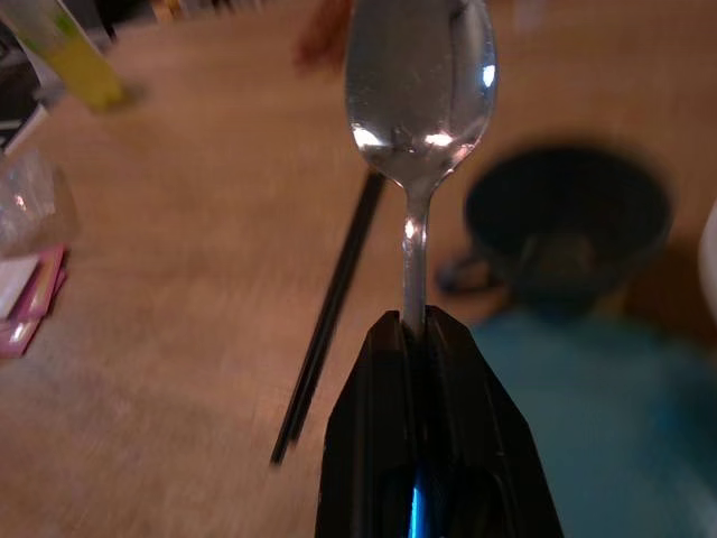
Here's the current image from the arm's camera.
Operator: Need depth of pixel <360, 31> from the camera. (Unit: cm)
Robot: 12.9
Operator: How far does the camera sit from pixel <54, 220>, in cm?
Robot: 45.5
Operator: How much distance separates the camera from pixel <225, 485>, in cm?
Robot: 25.0
